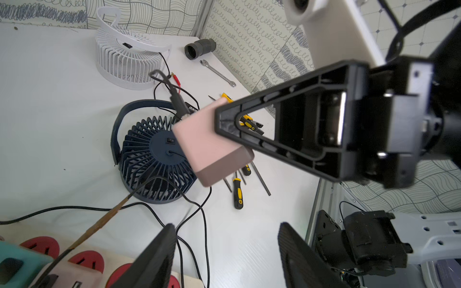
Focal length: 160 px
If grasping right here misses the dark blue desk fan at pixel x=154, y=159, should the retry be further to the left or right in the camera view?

Left

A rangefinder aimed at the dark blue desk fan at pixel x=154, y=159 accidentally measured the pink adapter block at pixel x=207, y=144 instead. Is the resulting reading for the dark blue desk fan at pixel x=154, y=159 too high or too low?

Too low

